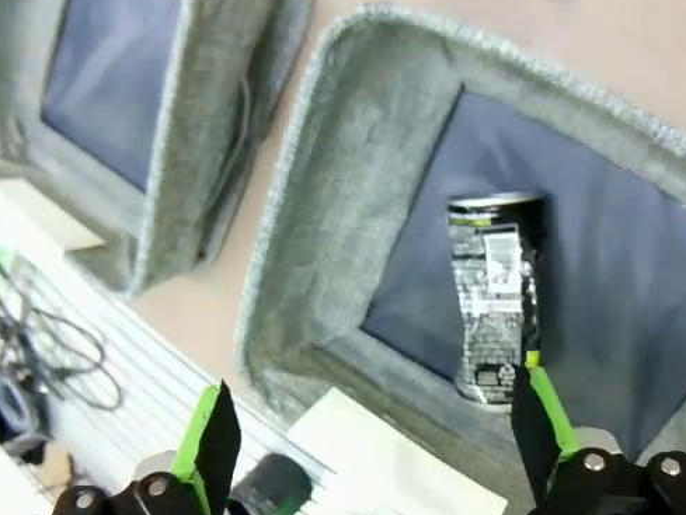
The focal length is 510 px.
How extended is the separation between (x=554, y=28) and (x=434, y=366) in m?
0.22

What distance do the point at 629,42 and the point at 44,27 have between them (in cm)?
46.7

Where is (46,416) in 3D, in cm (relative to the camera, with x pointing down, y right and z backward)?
(28.2, -53.7, -78.4)

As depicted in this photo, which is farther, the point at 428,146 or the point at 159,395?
the point at 159,395

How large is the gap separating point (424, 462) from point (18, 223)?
35.3 cm

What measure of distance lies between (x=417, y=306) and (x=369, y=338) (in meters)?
0.04

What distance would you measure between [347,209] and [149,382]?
0.48 metres

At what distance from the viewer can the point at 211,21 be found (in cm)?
23.0

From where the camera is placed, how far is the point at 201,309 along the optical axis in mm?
394

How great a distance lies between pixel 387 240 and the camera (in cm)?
30.8

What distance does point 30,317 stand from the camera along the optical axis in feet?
2.34

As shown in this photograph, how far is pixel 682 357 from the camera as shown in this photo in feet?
0.82

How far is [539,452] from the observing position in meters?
0.11

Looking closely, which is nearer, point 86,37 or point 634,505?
point 634,505

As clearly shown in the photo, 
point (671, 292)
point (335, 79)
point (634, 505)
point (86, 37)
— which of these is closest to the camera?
point (634, 505)

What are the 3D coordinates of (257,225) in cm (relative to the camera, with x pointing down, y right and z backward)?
(-2.3, -6.0, -35.5)

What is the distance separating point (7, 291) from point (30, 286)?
7.1 cm

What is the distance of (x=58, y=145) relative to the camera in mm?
419

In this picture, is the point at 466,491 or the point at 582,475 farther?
the point at 466,491

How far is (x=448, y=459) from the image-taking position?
0.28 metres

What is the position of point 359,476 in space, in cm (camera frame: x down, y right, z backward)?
(11.8, 0.9, -25.9)

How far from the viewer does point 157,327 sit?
1.371 ft

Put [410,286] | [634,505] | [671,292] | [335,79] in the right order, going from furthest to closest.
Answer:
[410,286] > [671,292] > [335,79] > [634,505]
